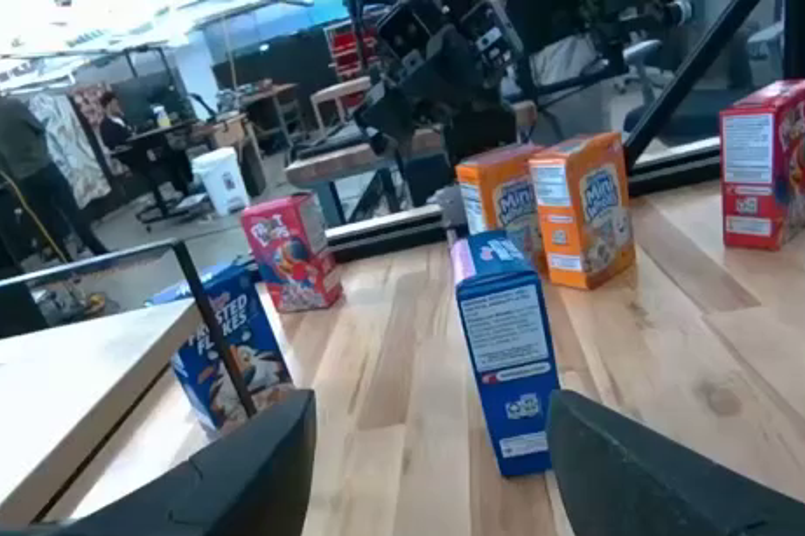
Input: how far up or down should you move the gripper, in its own frame, to line up on the orange cereal box at column 580, row 180?
Output: up 3 millimetres
Input: Does the blue box at column 498, row 288 sit on the left-hand side of the gripper in this picture?
A: Yes
B: No
Output: B
Input: If the hand keeps moving straight where it points, how far until the fingertips are level with the blue box at column 498, row 288?
A: 166 millimetres
B: 322 millimetres
Output: A
Input: Along the approach direction, how far is the orange cereal box at column 580, row 180 past the fingertips?
A: 1420 millimetres
B: 385 millimetres
C: 740 millimetres
Output: B
Input: What's the left-right separation from the fingertips to the orange cereal box at column 580, row 180?
A: left 149 millimetres
B: right 149 millimetres
Output: B
